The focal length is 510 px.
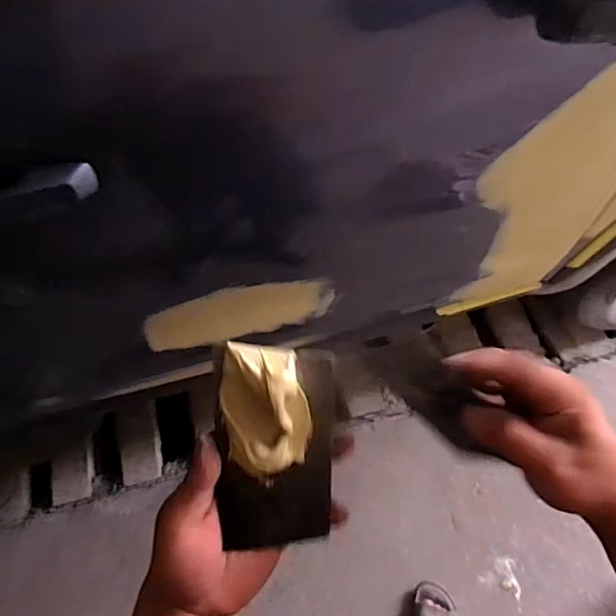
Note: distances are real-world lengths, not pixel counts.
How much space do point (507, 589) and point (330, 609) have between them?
1.387 feet

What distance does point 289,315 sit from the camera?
0.868 m

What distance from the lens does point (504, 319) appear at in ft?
5.437

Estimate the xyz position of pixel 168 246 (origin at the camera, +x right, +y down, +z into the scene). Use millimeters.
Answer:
(-385, -170, 1421)

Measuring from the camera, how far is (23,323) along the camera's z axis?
1.369 meters

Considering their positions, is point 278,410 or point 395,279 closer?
point 278,410

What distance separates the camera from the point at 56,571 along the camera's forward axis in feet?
4.164

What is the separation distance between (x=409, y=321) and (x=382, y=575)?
0.671 meters

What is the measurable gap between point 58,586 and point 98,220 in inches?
35.77

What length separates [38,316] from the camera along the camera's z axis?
4.526 feet

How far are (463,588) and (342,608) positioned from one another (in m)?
0.283

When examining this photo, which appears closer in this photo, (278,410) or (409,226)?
(278,410)

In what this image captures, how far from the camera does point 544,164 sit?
86.0 centimetres

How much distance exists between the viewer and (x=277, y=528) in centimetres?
33.5

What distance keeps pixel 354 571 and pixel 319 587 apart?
91mm

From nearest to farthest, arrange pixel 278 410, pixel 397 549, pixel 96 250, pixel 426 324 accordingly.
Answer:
pixel 278 410
pixel 397 549
pixel 96 250
pixel 426 324

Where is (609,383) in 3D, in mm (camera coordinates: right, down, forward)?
(827, 208, 1410)

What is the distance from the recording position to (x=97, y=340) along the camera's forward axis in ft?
4.807

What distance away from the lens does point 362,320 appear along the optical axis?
152.9 cm

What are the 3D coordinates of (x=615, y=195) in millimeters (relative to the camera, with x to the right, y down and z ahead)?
(518, -190, 866)

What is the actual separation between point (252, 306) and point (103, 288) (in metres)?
0.757

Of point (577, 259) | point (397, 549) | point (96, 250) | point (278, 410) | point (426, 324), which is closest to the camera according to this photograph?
point (278, 410)

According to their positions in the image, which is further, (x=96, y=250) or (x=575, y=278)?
(x=96, y=250)
